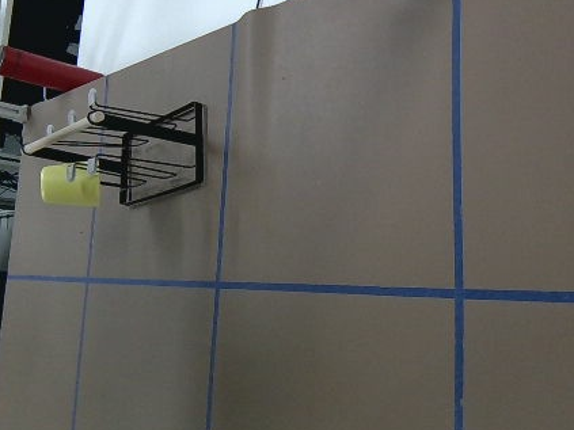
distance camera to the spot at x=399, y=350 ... 66.8 cm.
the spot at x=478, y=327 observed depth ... 60.3 cm.
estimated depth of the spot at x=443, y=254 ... 64.0 cm.
